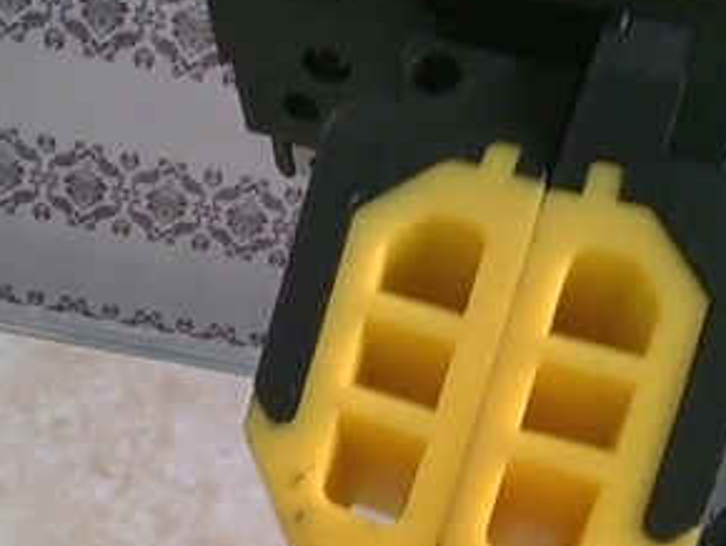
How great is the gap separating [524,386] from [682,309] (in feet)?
0.059

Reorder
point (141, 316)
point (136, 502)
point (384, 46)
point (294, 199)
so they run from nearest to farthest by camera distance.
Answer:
point (384, 46) < point (136, 502) < point (294, 199) < point (141, 316)

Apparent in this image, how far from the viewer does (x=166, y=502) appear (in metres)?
0.588

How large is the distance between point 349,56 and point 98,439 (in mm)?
526

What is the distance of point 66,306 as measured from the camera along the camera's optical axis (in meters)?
0.777

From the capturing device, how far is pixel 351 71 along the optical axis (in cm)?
13.9

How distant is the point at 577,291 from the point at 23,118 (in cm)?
64.4

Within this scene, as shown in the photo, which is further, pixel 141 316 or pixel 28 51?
pixel 141 316

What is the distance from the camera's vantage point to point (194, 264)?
0.761 meters

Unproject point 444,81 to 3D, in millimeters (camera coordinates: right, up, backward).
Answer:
(10, 23, -123)

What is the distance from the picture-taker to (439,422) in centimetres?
10.7

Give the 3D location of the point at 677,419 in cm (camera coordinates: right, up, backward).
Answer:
(3.3, -1.5, -10.3)

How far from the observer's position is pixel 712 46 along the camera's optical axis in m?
0.112

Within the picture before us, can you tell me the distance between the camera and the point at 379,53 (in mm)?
133

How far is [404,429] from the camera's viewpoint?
10.7cm

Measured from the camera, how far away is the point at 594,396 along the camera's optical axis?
4.21 inches

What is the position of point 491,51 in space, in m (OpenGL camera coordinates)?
(0.015, 0.026, -0.125)

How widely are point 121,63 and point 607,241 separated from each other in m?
0.610

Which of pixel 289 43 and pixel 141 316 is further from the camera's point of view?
pixel 141 316

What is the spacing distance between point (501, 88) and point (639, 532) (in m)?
0.052

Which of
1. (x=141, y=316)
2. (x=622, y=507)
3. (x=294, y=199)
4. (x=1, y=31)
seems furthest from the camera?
(x=141, y=316)

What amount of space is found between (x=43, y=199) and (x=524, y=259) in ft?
2.189

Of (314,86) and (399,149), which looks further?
(314,86)
